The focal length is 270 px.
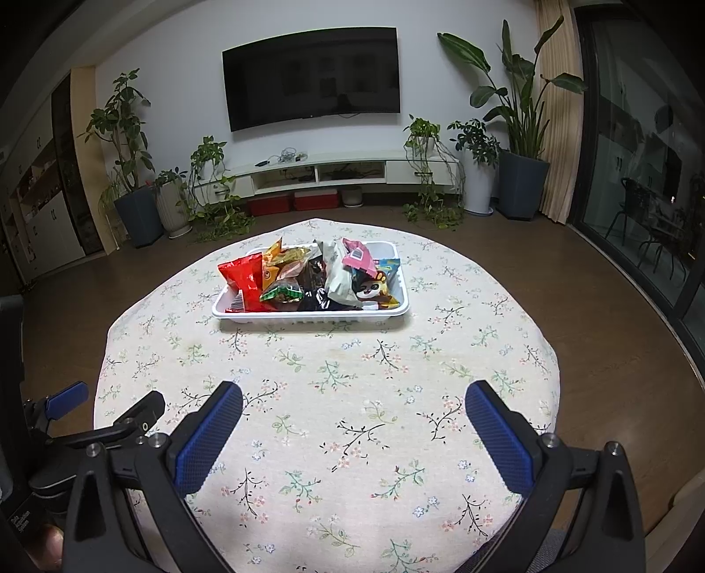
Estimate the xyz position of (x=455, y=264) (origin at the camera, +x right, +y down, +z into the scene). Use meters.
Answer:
(0.187, -0.076, 0.466)

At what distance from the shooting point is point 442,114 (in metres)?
1.74

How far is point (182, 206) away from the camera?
182.7 cm

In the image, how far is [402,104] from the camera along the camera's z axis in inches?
67.11

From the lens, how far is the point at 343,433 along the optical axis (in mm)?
241

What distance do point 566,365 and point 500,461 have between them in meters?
1.10

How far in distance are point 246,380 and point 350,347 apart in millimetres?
132

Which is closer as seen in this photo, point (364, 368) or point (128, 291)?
point (364, 368)

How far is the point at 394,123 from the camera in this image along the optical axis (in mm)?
1830

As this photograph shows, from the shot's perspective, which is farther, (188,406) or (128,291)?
(128,291)

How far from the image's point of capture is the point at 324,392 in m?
0.28

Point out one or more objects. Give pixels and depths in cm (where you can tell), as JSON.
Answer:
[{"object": "TV", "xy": [310, 74]}, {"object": "low white console", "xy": [326, 172], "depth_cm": 194.4}, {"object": "pale bag", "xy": [336, 273], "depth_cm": 34.4}, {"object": "red bag", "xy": [245, 277], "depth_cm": 38.1}, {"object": "white tray", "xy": [308, 315], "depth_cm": 33.4}, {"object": "floral cloth", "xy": [334, 378], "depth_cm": 29.3}]

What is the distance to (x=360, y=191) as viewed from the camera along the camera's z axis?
201.0 cm

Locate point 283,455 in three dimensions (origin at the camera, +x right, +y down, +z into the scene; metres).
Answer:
(-0.066, 0.141, 0.222)

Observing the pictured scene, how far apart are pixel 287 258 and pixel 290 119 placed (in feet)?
6.55

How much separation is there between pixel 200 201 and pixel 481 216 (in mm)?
2243

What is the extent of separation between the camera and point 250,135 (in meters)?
1.81
